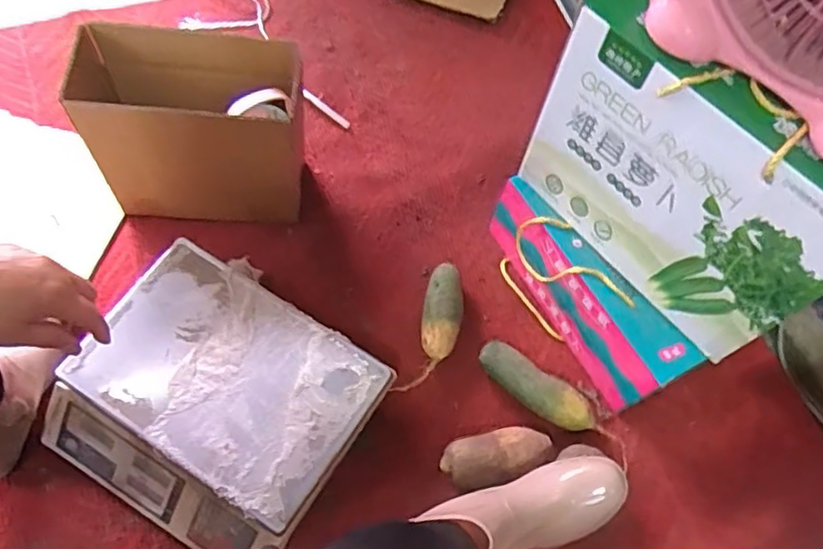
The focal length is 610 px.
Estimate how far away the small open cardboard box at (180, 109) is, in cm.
84.1
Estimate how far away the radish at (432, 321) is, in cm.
84.5
